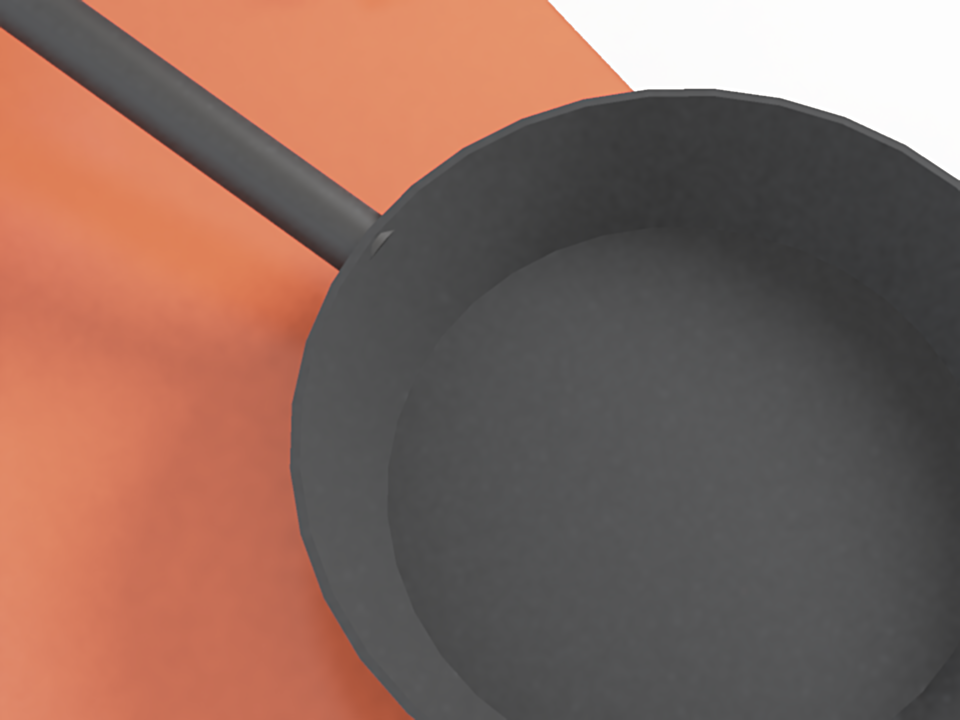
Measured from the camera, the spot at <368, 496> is 29 inches away.
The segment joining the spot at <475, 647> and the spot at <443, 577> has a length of 1 inch.
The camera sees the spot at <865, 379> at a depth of 30 inches.
